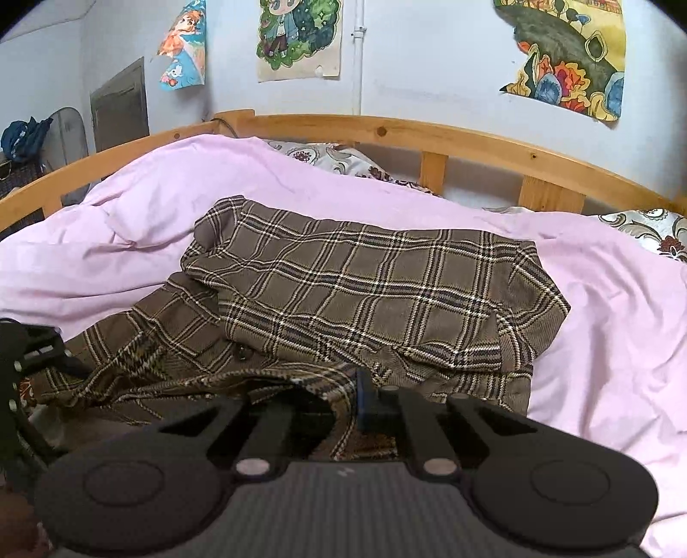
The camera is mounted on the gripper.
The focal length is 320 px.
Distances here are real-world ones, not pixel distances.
The spot at pixel (502, 74) and the spot at pixel (110, 296) are 733 millimetres apart.
From the spot at pixel (382, 87) to the spot at pixel (582, 405) it is 657 millimetres.
From the camera's viewpoint, the farther of the spot at pixel (487, 332) and the spot at pixel (382, 87) is the spot at pixel (382, 87).
